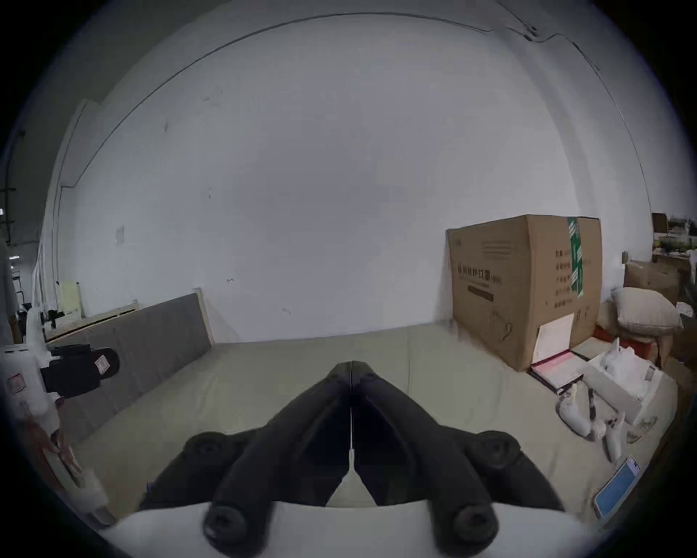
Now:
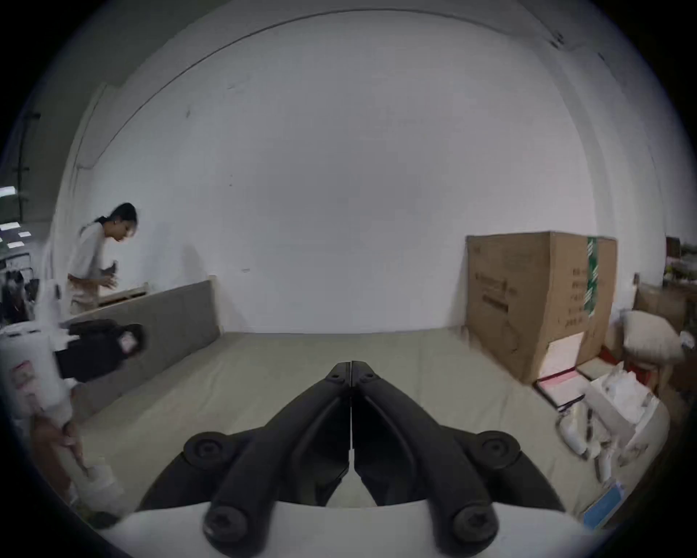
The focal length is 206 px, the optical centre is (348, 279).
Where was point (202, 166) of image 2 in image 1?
[182, 180]
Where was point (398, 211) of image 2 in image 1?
[377, 210]
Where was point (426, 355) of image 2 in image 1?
[416, 351]
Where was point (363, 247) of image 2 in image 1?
[344, 248]
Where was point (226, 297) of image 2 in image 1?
[214, 308]
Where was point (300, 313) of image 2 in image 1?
[288, 319]
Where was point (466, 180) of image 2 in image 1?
[443, 174]
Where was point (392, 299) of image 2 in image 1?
[378, 298]
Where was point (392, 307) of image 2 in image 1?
[378, 306]
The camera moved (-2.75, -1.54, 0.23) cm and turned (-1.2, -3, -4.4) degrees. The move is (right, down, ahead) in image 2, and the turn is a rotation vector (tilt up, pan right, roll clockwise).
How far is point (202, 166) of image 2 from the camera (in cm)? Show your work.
In image 1: (182, 180)
Lens distortion: too large to triangulate
Depth by eye ≈ 108.7 cm
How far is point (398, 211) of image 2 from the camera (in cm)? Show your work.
In image 1: (377, 210)
Lens distortion: small
Without the rotation = (377, 210) rotated by (1.2, 3, 4.4) degrees = (394, 207)
Parallax in x = 394 - 398 = -4 px, too small to triangulate
Depth by eye ≈ 101.2 cm
